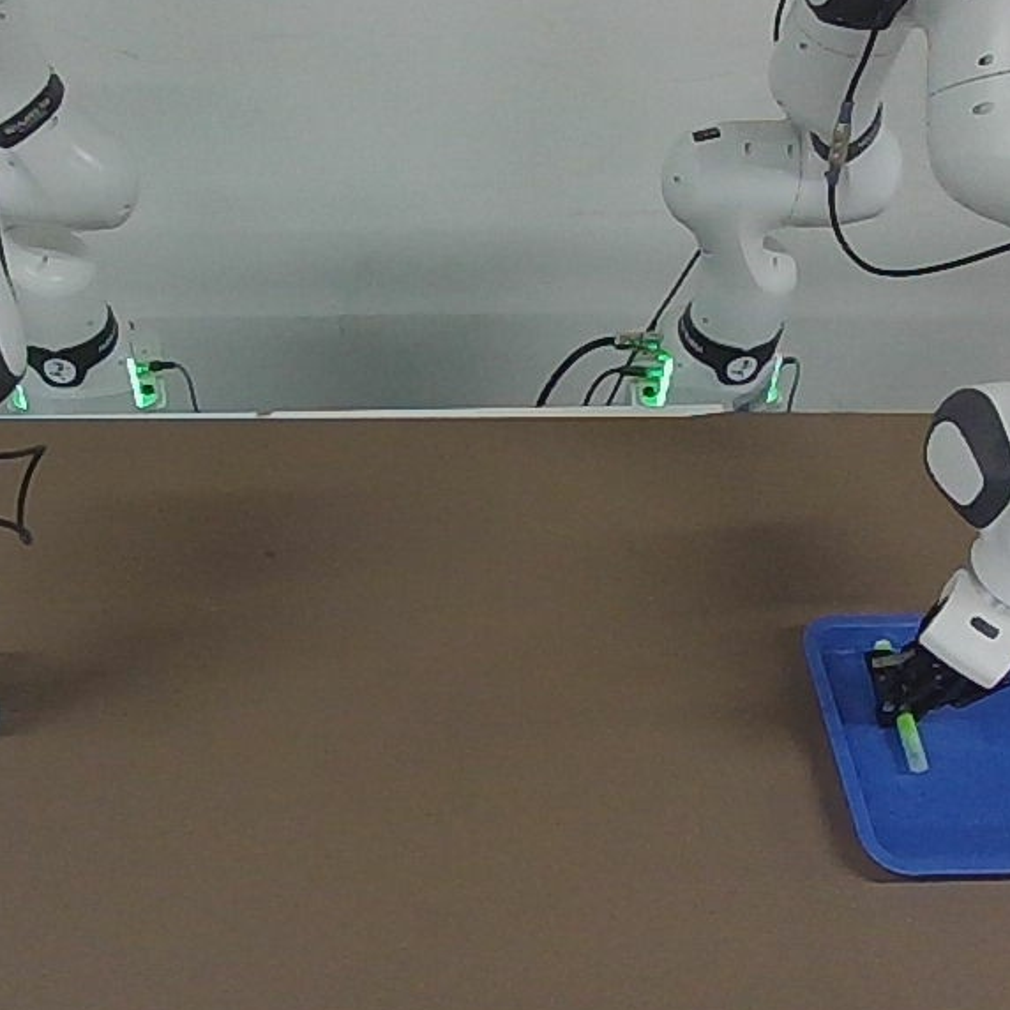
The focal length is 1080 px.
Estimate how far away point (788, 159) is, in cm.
111.0
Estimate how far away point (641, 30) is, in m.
1.529
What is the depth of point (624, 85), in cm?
158.9
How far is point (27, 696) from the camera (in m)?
1.019
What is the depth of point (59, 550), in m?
1.127
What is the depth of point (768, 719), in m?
1.019
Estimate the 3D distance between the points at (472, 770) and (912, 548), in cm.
53.9
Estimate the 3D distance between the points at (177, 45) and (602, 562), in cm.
98.8
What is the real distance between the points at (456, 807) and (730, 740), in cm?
26.6
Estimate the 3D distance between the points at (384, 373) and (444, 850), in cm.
126.8
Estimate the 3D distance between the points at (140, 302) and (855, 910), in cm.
149.0
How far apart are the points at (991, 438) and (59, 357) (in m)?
0.982
